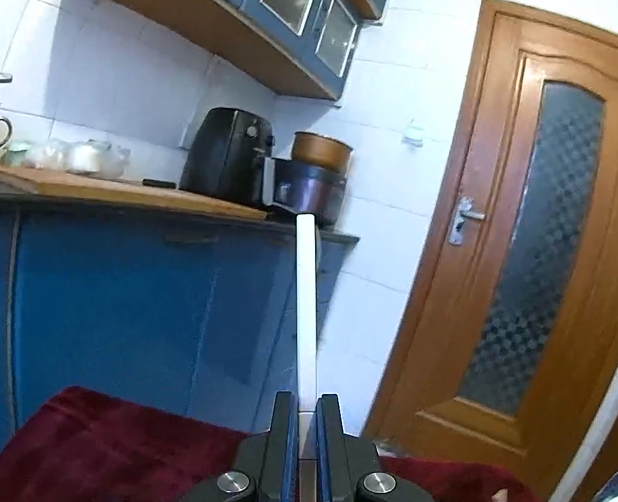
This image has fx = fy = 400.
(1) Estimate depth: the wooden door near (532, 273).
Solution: About 128.8 cm from the camera.
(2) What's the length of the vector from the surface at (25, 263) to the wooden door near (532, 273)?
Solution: Best guess: 147.2 cm.
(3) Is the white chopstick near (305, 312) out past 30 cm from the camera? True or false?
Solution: False.
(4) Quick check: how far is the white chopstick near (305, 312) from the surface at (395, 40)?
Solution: Close to 170.8 cm.
